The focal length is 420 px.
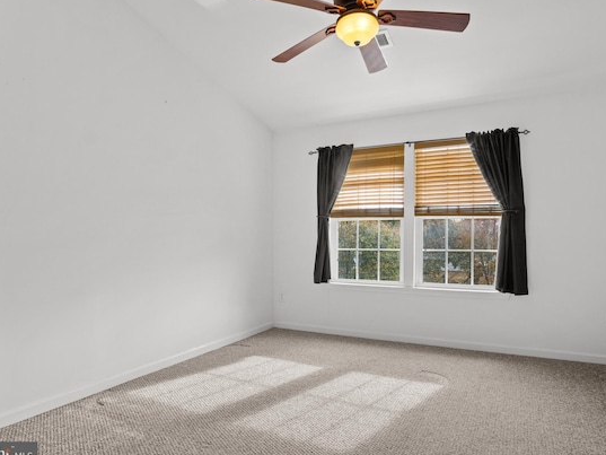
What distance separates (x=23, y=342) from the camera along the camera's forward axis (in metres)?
2.70

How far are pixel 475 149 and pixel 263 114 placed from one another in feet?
7.67

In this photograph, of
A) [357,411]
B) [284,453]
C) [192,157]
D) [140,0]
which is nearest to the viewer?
[284,453]

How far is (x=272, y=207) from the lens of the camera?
520 cm

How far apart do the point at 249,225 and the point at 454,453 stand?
318 centimetres

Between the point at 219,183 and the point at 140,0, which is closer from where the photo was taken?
the point at 140,0

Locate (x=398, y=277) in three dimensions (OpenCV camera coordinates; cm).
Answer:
(105, 54, 457)

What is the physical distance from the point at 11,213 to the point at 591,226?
14.4 ft

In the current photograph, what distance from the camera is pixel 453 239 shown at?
169 inches

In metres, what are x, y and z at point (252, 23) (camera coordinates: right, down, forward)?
(-0.40, -1.63, 3.39)

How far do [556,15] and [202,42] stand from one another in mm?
2787

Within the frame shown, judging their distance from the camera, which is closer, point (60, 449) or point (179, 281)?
point (60, 449)

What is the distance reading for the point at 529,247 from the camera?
3832 millimetres

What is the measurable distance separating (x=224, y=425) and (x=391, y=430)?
1002 mm

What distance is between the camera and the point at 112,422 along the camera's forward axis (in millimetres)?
2632

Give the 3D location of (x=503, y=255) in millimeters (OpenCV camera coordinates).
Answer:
(1871, 263, 3867)

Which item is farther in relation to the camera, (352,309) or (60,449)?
(352,309)

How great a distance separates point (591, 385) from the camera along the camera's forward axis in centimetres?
309

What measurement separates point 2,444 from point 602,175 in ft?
15.2

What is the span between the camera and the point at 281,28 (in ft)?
11.1

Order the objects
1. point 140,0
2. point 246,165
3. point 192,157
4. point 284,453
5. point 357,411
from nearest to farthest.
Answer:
point 284,453
point 357,411
point 140,0
point 192,157
point 246,165

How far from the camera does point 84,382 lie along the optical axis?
3054 millimetres

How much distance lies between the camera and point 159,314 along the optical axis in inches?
144
